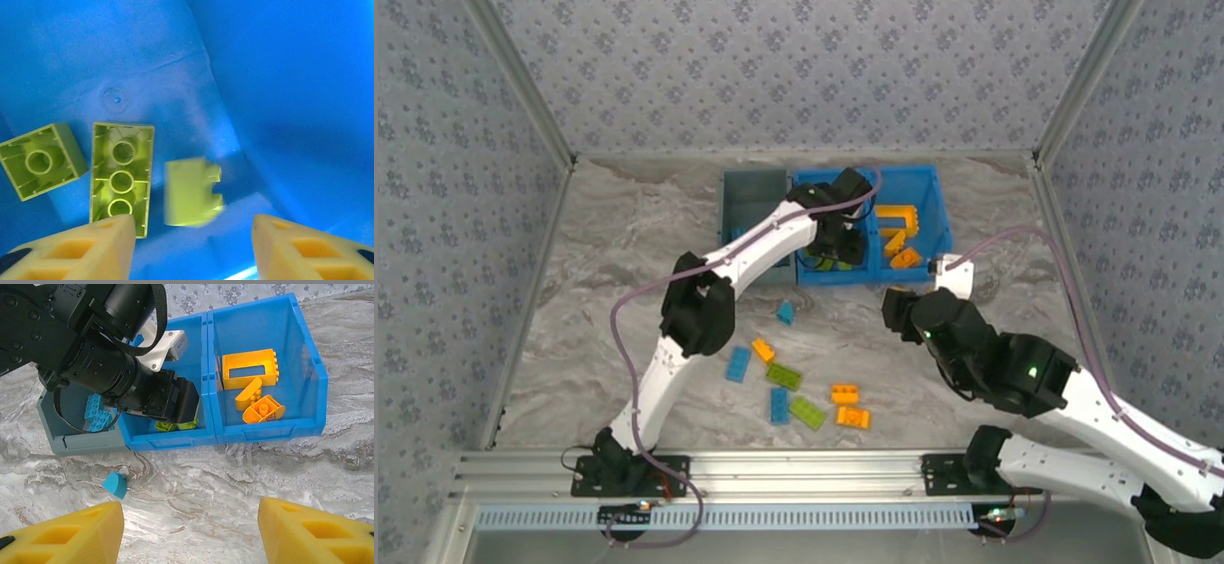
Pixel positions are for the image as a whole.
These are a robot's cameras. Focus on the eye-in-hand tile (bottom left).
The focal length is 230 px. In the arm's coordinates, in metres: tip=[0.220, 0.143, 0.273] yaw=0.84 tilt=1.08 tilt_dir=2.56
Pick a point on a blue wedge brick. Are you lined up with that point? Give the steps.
Blue wedge brick: at (115, 484)
Going straight down, the gripper lands at: (245, 559)
Offset right in the picture ~ -0.188 m
Offset up in the picture ~ 0.109 m
Picture right, in the arm's axes = (cos(yaw), sin(yaw)) = (cos(0.84), sin(0.84)) = (0.667, 0.745)
Picture up, in the arm's axes = (-sin(yaw), cos(yaw)) = (-0.745, 0.667)
Move = offset right * picture right + offset up * picture up = -0.188 * (0.667, 0.745) + 0.109 * (-0.745, 0.667) = (-0.207, -0.067) m
Target = tip + move = (0.220, 0.143) + (-0.207, -0.067) = (0.013, 0.076) m
Length of the move = sqrt((-0.207)**2 + (-0.067)**2) = 0.218 m
Lined up (within 0.02 m)? 0.218 >= 0.02, so no
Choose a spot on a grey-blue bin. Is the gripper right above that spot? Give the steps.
Grey-blue bin: at (58, 438)
Going straight down, the gripper lands at: (245, 559)
Offset right in the picture ~ -0.301 m
Offset up in the picture ~ 0.196 m
Picture right, in the arm's axes = (cos(yaw), sin(yaw)) = (cos(0.84), sin(0.84)) = (0.667, 0.745)
Picture up, in the arm's axes = (-sin(yaw), cos(yaw)) = (-0.745, 0.667)
Move = offset right * picture right + offset up * picture up = -0.301 * (0.667, 0.745) + 0.196 * (-0.745, 0.667) = (-0.347, -0.094) m
Target = tip + move = (0.220, 0.143) + (-0.347, -0.094) = (-0.127, 0.049) m
Length of the move = sqrt((-0.347)**2 + (-0.094)**2) = 0.360 m
Lined up (within 0.02 m)? 0.360 >= 0.02, so no
